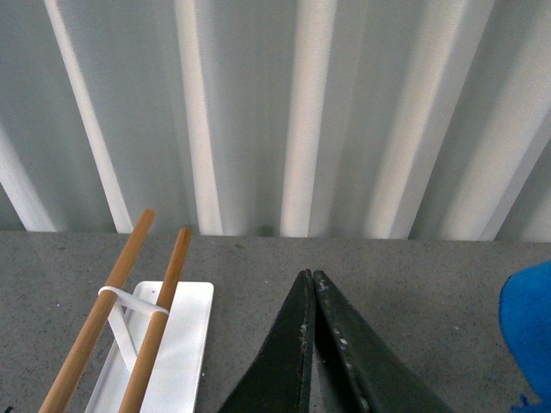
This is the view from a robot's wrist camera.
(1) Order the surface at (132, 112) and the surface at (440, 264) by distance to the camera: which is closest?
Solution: surface at (132, 112)
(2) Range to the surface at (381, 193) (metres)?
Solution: 0.569
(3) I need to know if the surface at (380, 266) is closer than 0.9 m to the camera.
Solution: Yes.
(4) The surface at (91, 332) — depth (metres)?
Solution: 0.272
